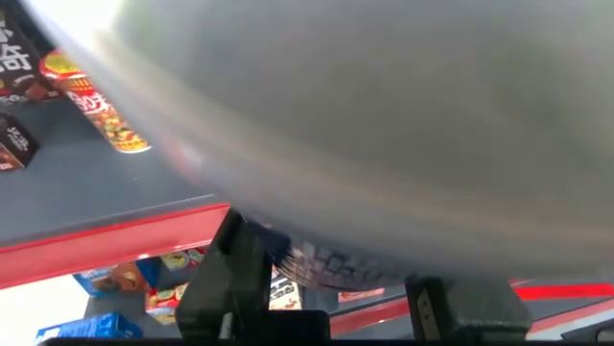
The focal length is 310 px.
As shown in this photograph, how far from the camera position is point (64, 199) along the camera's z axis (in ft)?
1.000

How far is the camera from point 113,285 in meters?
0.617

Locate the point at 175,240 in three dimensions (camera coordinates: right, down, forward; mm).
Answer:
(-123, 59, 290)

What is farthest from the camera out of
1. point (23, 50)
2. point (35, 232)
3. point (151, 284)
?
point (151, 284)

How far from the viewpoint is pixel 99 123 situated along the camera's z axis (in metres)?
0.312

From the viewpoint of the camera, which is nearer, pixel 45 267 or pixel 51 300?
pixel 45 267

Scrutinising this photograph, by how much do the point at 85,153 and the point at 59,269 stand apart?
0.439ft

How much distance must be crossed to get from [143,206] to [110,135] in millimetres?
95

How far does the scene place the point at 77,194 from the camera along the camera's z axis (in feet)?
1.011

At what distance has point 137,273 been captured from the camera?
600mm

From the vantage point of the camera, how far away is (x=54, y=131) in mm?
383

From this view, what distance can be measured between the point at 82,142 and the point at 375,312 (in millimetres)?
565

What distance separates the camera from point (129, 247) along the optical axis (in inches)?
11.20

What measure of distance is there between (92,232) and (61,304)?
48.5cm

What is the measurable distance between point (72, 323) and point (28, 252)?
0.348 m

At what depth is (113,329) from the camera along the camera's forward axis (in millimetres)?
521

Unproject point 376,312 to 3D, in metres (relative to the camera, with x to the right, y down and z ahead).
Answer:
(0.136, 0.269, 0.621)

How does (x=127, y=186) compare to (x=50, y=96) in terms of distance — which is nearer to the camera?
(x=127, y=186)

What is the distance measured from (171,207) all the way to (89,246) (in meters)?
0.077

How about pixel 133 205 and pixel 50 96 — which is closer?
pixel 133 205

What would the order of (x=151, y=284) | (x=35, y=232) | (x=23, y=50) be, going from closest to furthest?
(x=35, y=232), (x=23, y=50), (x=151, y=284)

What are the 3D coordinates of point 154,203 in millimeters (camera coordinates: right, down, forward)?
(-145, 25, 297)

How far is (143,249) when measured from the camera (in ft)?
0.942
